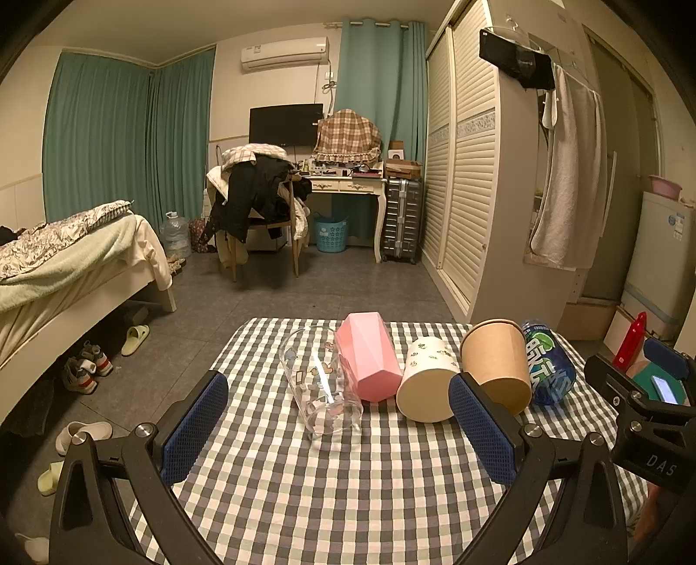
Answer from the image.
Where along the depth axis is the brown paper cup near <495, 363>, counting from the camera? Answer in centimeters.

22.5 centimeters.

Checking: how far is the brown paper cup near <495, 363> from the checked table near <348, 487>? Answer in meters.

0.178 meters.

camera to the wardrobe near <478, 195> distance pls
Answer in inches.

46.2 inches.

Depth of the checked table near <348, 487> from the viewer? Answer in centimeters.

18.3 centimeters.

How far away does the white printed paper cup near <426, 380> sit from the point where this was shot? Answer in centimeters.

22.9 centimeters.

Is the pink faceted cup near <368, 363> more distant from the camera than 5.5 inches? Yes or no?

Yes.

